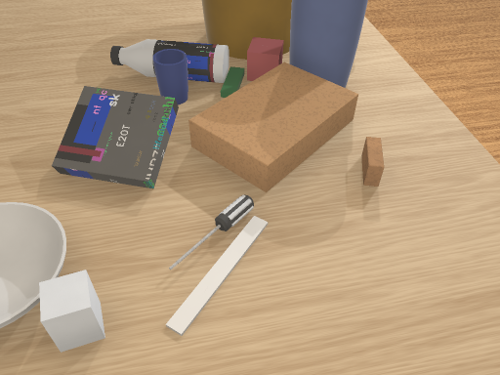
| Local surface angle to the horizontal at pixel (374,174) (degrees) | 90 |
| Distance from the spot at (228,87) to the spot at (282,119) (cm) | 15.4 |
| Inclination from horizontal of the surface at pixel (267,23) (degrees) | 87 |
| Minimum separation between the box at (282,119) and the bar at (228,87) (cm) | 3.4 |
